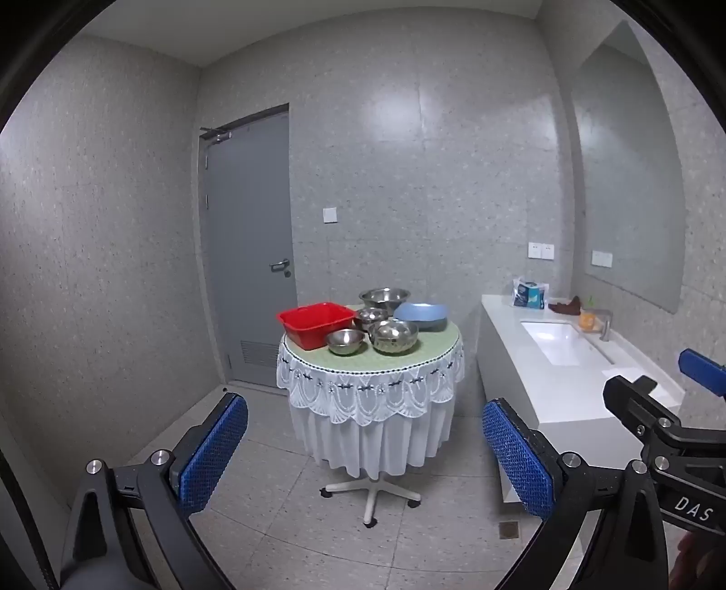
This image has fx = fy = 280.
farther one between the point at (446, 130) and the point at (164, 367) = the point at (164, 367)
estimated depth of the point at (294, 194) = 2.00 m
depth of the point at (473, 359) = 2.07 m
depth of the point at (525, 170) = 1.57 m
